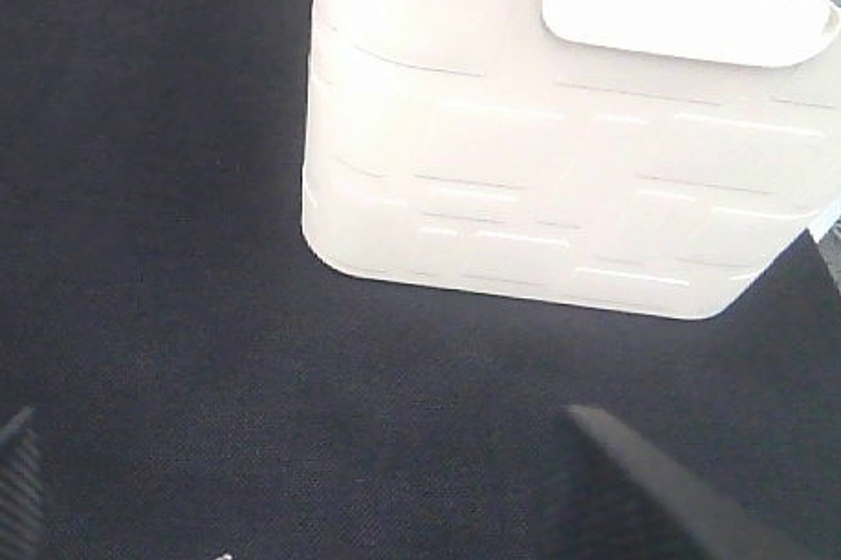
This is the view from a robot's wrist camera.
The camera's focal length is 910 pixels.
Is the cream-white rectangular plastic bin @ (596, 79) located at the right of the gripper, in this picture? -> Yes.
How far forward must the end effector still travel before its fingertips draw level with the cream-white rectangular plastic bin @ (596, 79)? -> Around 21.2 cm forward.
